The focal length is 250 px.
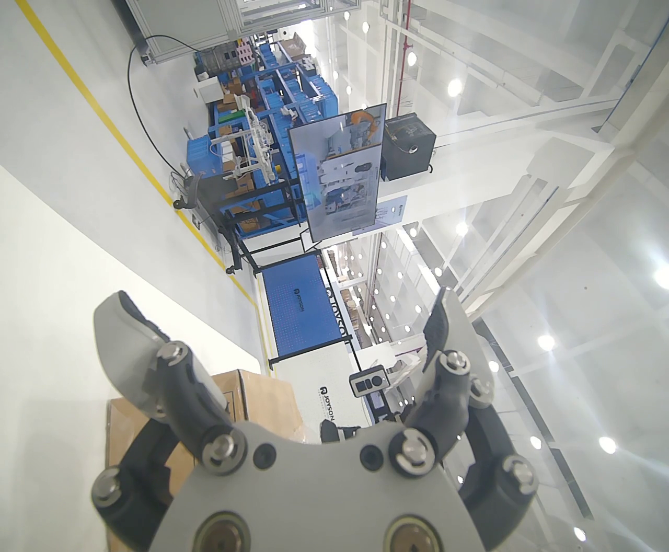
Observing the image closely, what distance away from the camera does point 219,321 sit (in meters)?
2.20

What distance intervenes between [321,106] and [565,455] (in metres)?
6.96

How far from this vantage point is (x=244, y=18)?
2119mm

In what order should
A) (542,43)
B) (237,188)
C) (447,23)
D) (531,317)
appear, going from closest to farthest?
1. (237,188)
2. (542,43)
3. (447,23)
4. (531,317)

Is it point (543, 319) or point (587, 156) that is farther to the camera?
point (543, 319)

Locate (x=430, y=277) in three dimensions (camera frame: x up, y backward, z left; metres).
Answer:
(0.063, -5.746, -2.568)

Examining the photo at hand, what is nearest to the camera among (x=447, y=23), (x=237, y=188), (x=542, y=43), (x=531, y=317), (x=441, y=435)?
(x=441, y=435)

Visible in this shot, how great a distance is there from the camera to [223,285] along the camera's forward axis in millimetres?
2573

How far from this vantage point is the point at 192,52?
211.0cm

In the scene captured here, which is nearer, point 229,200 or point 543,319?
point 229,200

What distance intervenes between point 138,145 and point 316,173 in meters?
1.38

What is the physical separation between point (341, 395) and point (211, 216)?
2.44 meters

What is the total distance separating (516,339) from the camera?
4778 millimetres

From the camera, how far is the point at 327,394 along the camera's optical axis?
2.98 metres

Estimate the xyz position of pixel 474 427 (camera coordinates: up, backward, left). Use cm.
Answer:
(-4.5, -7.5, -4.8)

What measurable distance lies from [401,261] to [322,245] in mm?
2938

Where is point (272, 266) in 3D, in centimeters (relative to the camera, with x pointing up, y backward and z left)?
(23.6, -417.2, 79.2)

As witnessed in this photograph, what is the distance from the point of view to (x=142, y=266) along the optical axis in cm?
138.7

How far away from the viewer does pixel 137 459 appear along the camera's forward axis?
0.07 meters

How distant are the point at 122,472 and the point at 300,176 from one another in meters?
2.41

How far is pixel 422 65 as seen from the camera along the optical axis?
14.101 ft

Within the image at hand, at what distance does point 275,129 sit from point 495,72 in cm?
346.4
